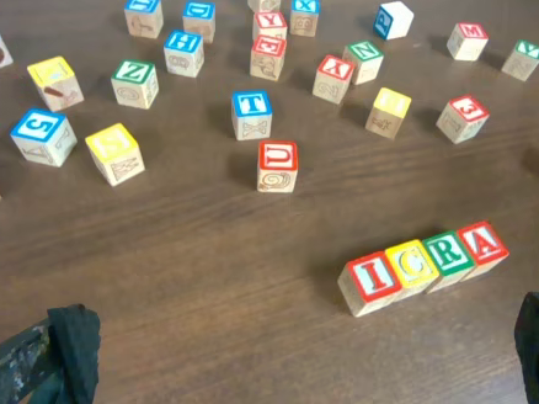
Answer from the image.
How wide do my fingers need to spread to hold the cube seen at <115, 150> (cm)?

3.4 cm

